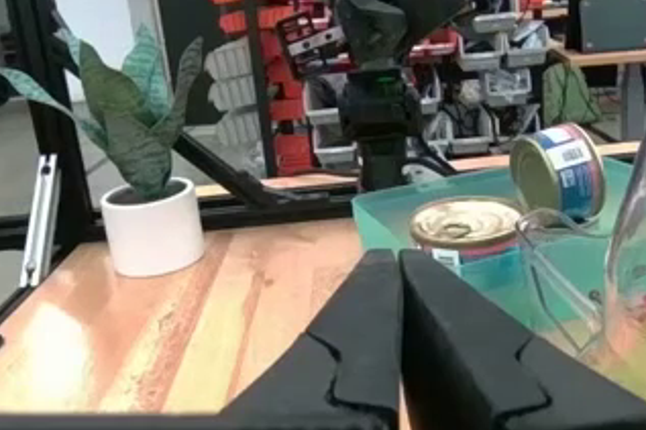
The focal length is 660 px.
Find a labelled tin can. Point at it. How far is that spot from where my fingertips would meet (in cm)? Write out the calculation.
Where the fingertips would meet: pixel (392, 277), depth: about 10.9 cm
Labelled tin can: pixel (559, 178), depth: about 49.5 cm
Ahead = object depth - fingertip depth = 49.5 - 10.9 = 38.6 cm
Right of the fingertips: about 16.4 cm
Down from the fingertips: about -0.9 cm
Distance = sqrt(ahead^2 + right^2 + down^2) = sqrt(38.6^2 + 16.4^2 + (-0.9)^2) = 41.9 cm
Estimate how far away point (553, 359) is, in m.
0.07
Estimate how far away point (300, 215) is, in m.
0.75
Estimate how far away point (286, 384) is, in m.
0.06
